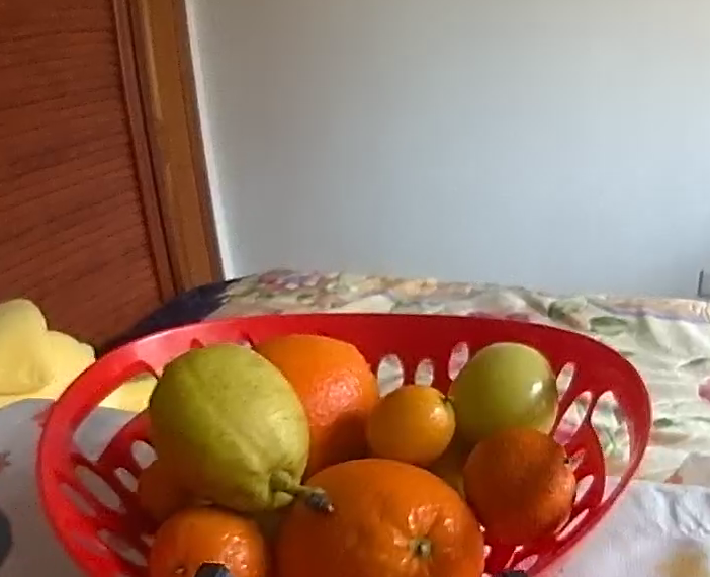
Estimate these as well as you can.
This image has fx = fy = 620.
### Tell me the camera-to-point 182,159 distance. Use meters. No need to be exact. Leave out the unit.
2.22

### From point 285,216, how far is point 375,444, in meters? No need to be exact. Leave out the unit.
2.13

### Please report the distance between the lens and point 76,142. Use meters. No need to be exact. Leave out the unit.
1.09

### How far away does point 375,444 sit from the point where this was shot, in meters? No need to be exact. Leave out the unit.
0.25

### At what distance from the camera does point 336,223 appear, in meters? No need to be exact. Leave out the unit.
2.26

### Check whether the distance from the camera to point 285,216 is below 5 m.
yes

